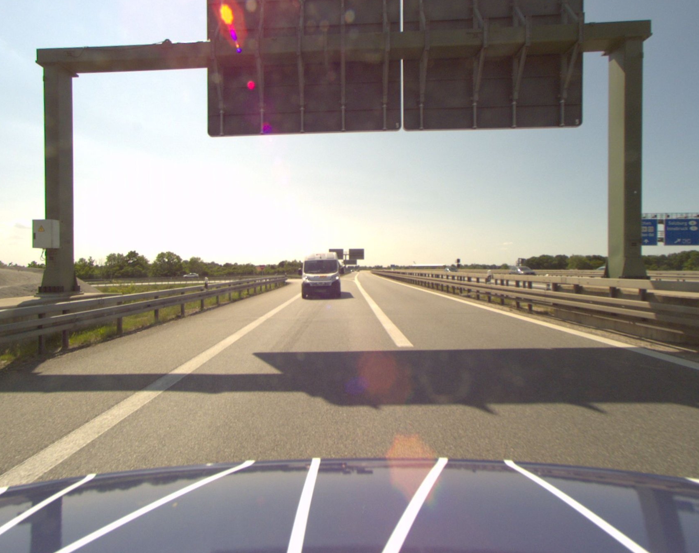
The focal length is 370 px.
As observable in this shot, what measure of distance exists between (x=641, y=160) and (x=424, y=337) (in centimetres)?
659

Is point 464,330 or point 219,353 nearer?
point 219,353

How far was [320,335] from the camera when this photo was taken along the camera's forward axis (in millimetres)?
9242

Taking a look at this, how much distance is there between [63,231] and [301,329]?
22.8 feet

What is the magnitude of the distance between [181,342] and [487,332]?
7273 millimetres

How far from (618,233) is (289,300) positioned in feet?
45.3

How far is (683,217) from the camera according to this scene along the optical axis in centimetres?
6399

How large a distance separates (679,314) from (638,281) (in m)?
1.97

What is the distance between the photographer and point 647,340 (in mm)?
8220

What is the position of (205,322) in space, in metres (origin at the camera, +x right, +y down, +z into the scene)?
(-4.67, 1.47, 11.61)

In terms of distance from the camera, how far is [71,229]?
32.1 feet

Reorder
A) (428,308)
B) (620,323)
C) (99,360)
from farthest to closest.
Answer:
(428,308) > (620,323) > (99,360)

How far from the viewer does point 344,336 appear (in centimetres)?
905

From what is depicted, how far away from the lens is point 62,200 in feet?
30.8

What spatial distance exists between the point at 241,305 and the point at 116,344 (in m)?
8.45

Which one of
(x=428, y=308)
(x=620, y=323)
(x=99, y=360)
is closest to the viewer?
(x=99, y=360)

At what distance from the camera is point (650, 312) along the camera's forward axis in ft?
24.5

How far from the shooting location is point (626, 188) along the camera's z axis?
9.46 meters

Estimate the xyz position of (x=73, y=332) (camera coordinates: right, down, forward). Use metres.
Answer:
(-5.86, 1.20, 7.41)

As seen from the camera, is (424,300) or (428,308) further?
(424,300)

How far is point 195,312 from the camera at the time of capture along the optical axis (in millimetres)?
15105

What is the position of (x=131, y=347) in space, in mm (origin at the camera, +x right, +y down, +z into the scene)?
(-4899, 1586, 7945)
